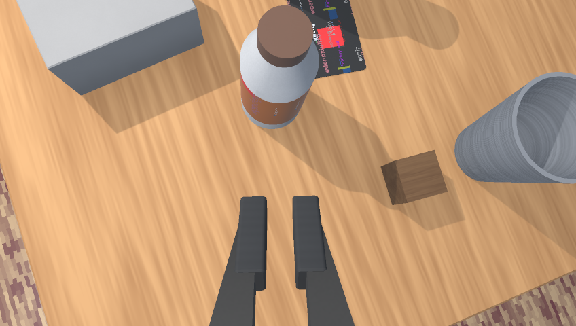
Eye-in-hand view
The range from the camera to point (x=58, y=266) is 30.7 cm.
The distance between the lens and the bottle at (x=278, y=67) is 23.5 cm.
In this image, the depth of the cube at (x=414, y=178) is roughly 31.0 cm.
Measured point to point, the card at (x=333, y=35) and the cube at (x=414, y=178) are 13.9 cm apart.
